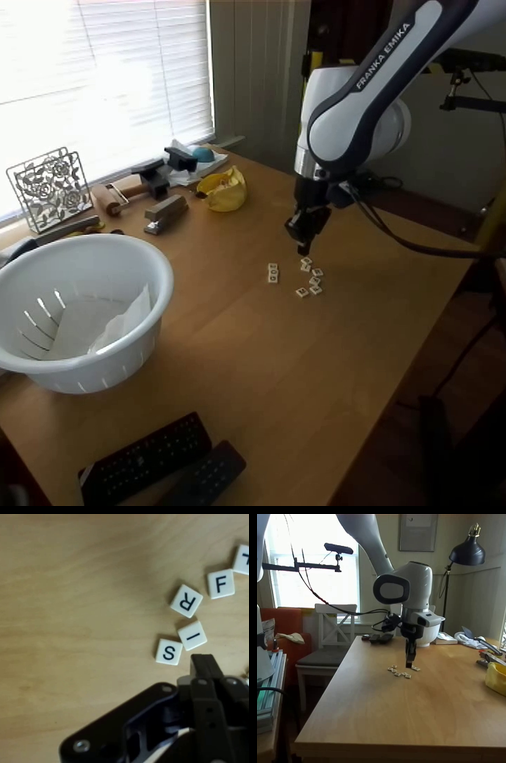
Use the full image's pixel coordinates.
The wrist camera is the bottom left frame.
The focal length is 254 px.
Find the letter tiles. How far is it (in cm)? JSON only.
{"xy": [221, 583], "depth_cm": 18.4}
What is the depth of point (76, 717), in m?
0.206
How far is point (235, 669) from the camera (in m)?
0.212
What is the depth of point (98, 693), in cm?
20.2
